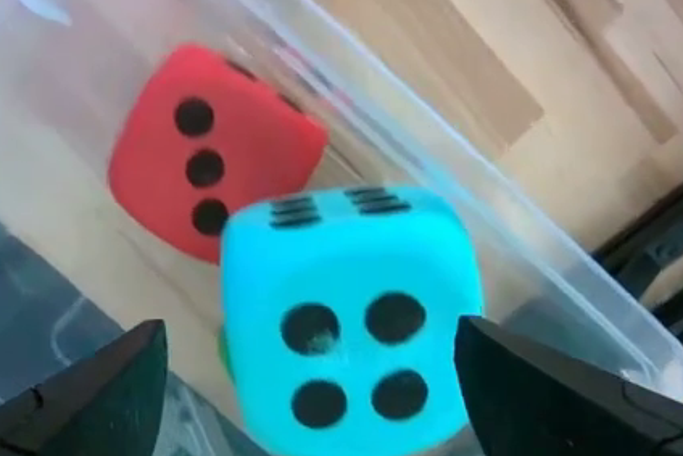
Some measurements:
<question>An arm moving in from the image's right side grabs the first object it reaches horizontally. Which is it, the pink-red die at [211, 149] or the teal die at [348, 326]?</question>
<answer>The teal die</answer>
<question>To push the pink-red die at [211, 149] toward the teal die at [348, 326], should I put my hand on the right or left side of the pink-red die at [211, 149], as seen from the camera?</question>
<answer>Left</answer>
